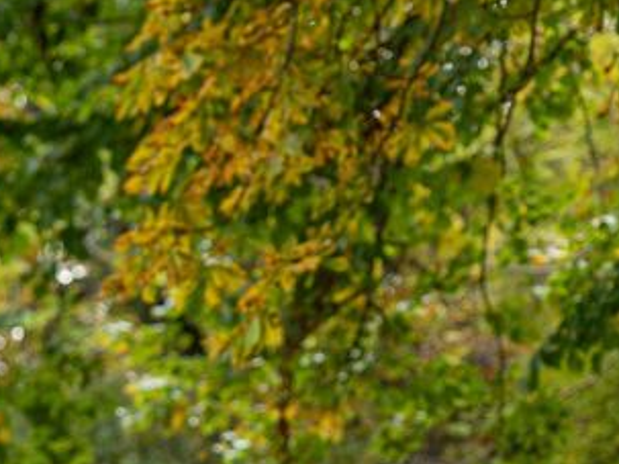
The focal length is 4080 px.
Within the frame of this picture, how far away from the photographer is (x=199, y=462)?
3870cm

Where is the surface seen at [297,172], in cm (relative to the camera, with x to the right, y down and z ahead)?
(-4, -21, 1462)

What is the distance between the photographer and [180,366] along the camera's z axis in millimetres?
25455

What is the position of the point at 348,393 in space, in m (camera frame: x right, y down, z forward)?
(0.20, 0.84, 21.29)

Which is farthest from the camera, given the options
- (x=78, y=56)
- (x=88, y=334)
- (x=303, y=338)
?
(x=88, y=334)

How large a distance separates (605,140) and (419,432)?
13.6 feet

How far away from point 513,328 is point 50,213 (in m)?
2.75

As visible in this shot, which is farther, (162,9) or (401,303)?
(401,303)

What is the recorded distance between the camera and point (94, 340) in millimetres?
29015

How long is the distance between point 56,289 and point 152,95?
11.2 m

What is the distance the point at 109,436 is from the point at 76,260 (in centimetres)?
1334

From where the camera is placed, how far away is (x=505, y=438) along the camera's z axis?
2212cm

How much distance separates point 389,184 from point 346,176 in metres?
1.93

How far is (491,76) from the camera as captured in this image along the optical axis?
63.6 ft

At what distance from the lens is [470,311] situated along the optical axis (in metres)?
31.7

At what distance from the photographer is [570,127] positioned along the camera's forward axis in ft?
94.5

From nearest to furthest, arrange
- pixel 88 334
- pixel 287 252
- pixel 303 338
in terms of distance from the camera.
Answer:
pixel 287 252 → pixel 303 338 → pixel 88 334

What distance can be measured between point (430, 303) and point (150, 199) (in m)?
6.78

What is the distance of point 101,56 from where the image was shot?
23.7m

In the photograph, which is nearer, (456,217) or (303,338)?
(303,338)

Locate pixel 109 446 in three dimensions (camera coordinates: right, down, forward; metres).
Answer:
(-1.93, 2.06, 39.23)

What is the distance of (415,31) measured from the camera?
1769 cm

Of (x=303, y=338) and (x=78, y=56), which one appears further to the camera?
(x=78, y=56)
